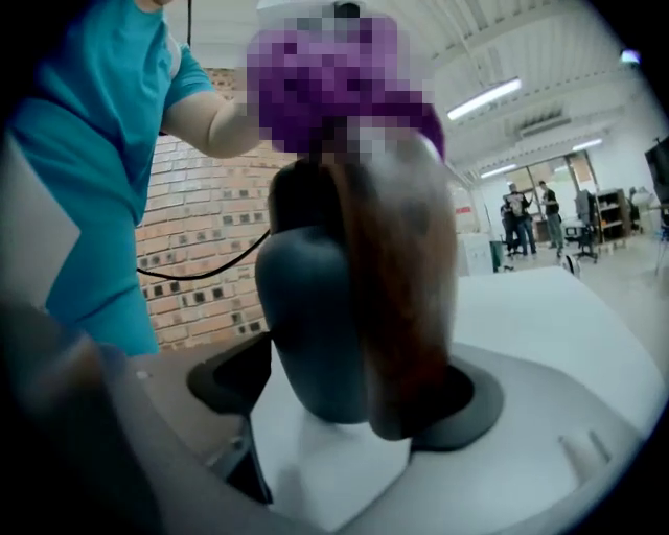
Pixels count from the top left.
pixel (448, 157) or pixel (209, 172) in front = pixel (209, 172)
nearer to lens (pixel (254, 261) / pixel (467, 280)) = pixel (467, 280)
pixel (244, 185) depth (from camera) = 0.658 m
